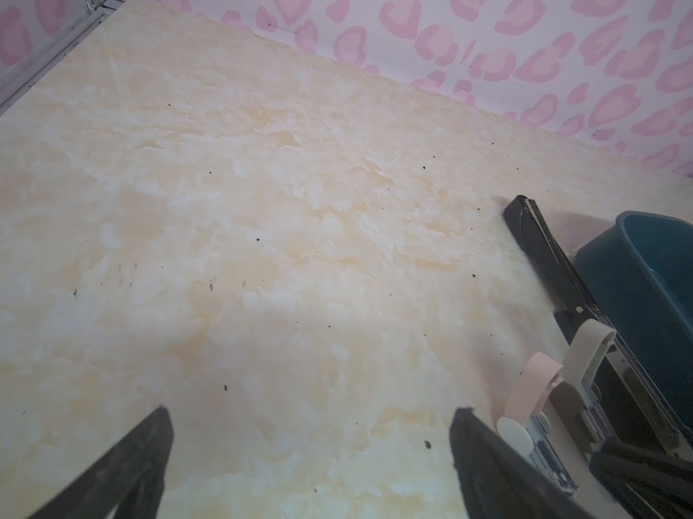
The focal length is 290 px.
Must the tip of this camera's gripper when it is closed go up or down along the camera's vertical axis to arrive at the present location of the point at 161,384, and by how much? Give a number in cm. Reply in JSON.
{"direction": "down", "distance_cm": 2.9}

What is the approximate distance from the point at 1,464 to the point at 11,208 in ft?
0.58

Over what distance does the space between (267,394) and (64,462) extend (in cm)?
12.0

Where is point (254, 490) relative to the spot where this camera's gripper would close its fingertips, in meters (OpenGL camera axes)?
(-0.044, -0.085, -0.083)

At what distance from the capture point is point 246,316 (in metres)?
0.23

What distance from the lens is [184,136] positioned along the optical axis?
29.6 cm

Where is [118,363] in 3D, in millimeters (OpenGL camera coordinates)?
(-156, -66, -179)

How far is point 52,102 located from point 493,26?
0.61 metres

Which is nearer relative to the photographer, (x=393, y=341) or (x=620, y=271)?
(x=393, y=341)

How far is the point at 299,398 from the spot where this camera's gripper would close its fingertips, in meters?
0.13

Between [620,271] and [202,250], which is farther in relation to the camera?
[620,271]

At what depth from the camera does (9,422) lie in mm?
145

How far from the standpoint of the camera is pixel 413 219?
0.35 meters

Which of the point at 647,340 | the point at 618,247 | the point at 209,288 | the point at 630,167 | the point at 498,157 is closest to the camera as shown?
the point at 209,288

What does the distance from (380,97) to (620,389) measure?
1.432 feet

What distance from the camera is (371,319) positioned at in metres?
0.27

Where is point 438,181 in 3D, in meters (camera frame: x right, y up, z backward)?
(0.117, 0.097, -0.406)

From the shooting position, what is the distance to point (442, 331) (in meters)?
0.29

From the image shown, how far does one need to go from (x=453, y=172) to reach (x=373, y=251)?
200mm

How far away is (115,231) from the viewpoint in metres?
0.22

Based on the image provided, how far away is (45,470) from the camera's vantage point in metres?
0.14

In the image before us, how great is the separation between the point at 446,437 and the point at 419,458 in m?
0.03

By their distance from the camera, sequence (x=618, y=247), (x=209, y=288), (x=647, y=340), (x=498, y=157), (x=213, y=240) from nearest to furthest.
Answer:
(x=209, y=288) < (x=213, y=240) < (x=647, y=340) < (x=618, y=247) < (x=498, y=157)

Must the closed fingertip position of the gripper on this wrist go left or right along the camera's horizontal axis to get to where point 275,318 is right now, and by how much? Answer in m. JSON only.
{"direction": "left", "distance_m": 0.046}

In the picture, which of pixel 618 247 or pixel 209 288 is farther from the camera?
pixel 618 247

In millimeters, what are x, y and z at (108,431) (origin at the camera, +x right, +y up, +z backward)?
(-147, -100, -161)

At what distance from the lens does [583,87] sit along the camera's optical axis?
1.896 ft
